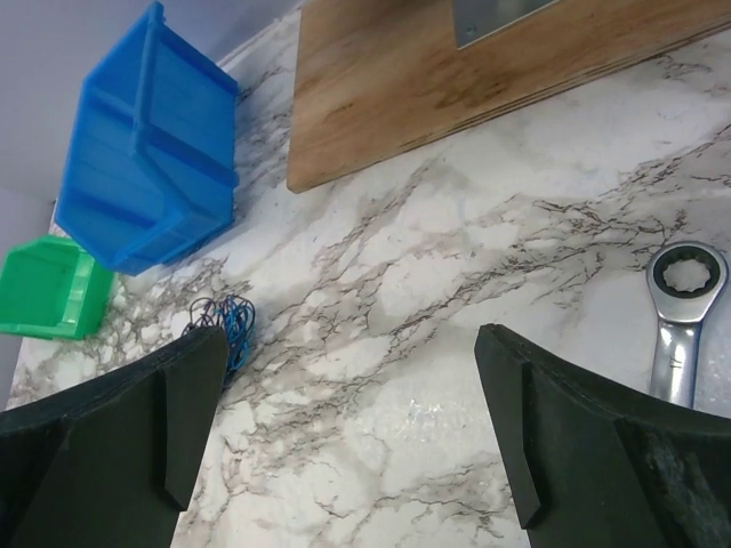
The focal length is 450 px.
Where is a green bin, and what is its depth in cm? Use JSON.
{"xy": [54, 285], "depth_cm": 66.1}
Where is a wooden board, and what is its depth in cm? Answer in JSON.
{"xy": [386, 85], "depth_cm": 36.4}
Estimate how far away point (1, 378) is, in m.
0.726
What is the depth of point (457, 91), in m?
0.320
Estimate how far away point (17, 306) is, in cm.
62.3
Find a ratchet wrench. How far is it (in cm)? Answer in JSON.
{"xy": [681, 308], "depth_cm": 21.0}
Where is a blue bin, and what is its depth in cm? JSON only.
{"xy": [153, 128], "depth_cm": 39.9}
